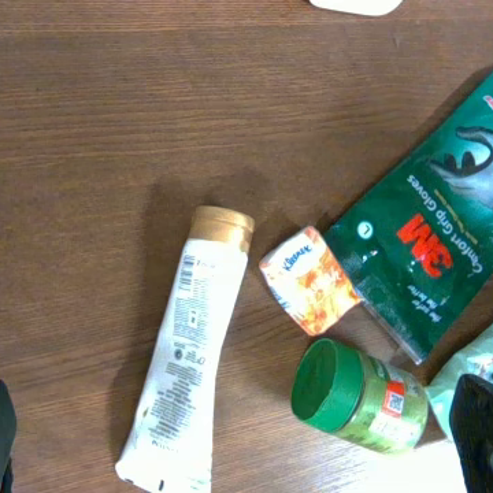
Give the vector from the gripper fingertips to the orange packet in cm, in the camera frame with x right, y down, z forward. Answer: [5.7, -1.1, 25.7]
